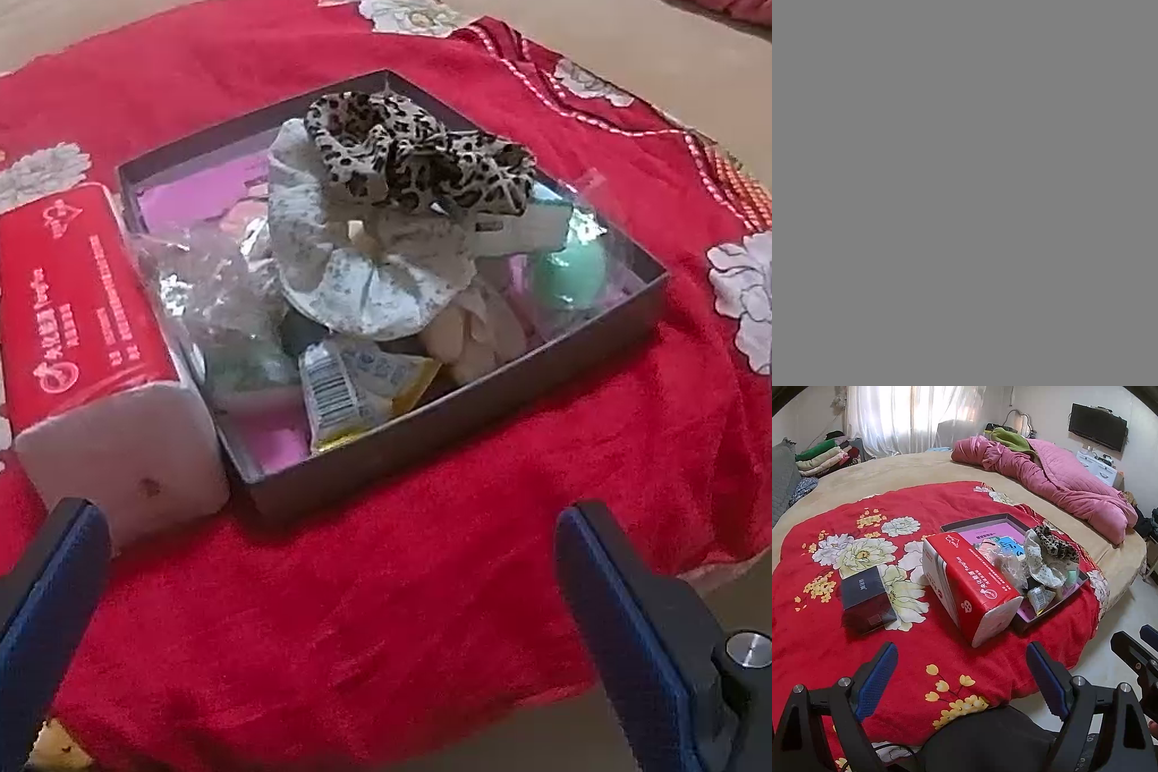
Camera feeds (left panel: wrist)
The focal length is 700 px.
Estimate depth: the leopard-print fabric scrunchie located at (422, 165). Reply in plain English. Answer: Looks like 10.8 in.
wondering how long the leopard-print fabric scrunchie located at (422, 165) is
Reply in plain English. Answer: It comes to about 3.9 in.
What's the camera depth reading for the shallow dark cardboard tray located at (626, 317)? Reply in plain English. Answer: Roughly 12.5 in from the viewpoint.
